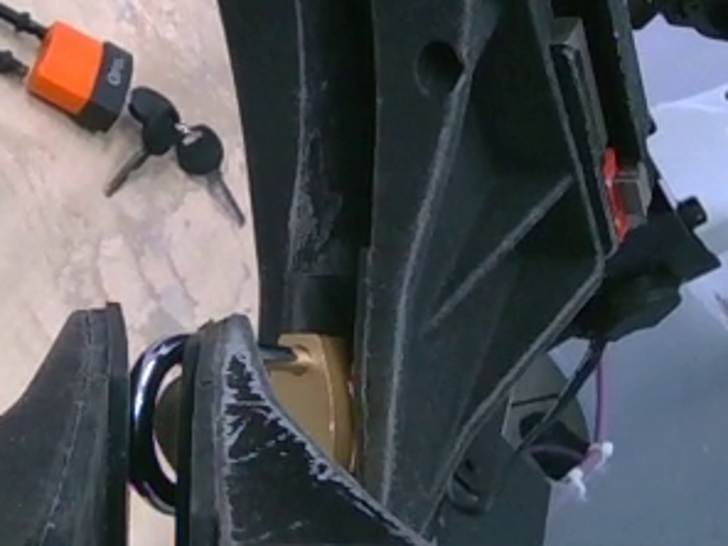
Q1. Estimate how far from the lens the point at column 325, row 229 is. Use cm. Round it.
A1. I'd estimate 19 cm.

Q2. In this picture, how far from the camera is the point at column 510, row 193? Use cm. Round it.
A2. I'd say 21 cm.

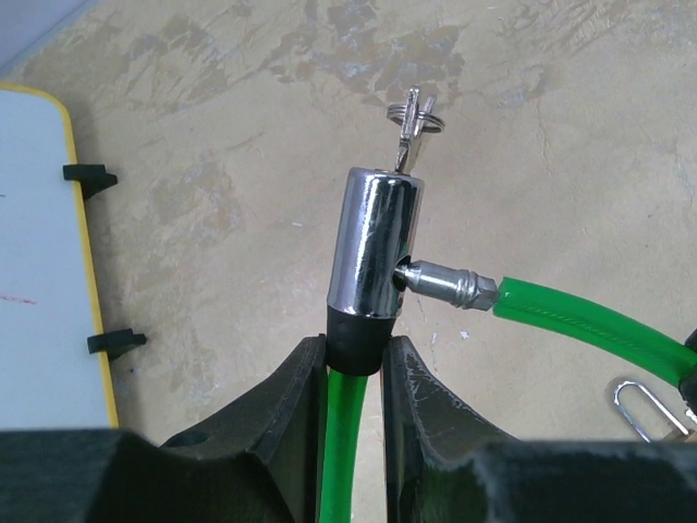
Q3. Estimate how far from the lens the point at column 37, row 309 is. Use cm. Round it.
A3. I'd estimate 37 cm.

Q4. In this picture, how far from the camera is the point at column 170, row 330? Use cm. Round it.
A4. I'd say 39 cm.

